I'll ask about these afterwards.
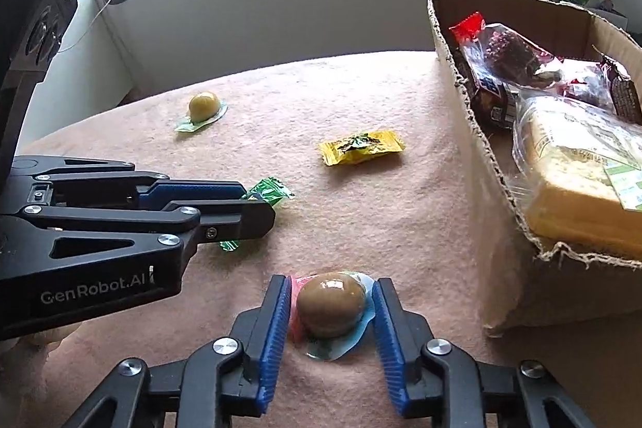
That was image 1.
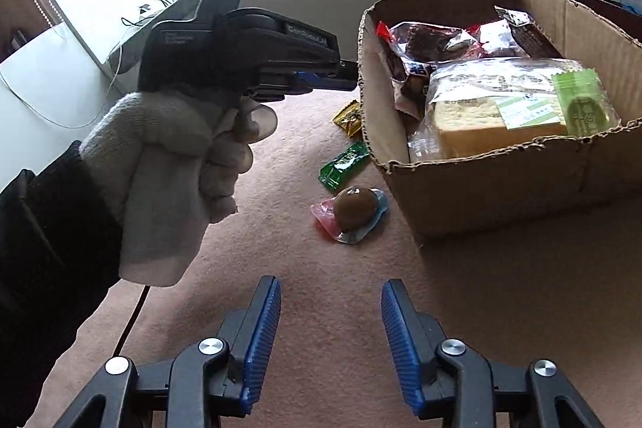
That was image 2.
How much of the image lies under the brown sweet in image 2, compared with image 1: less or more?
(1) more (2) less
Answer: 1
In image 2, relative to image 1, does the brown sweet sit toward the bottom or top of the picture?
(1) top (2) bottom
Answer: 1
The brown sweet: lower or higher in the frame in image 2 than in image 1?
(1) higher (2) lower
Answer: 1
